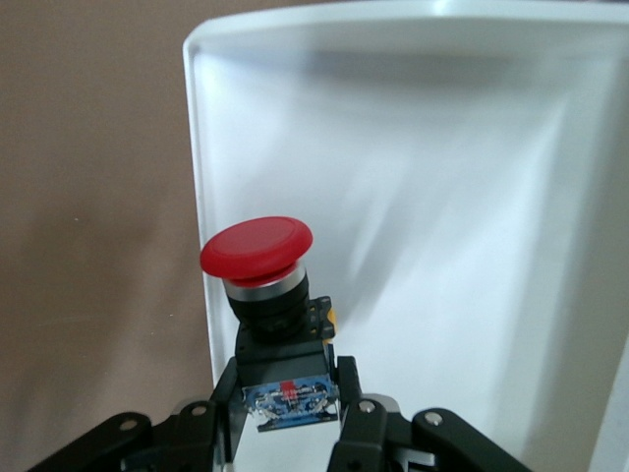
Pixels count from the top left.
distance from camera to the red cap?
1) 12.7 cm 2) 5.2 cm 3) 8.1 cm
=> 1
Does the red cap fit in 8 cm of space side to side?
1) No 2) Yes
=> 2
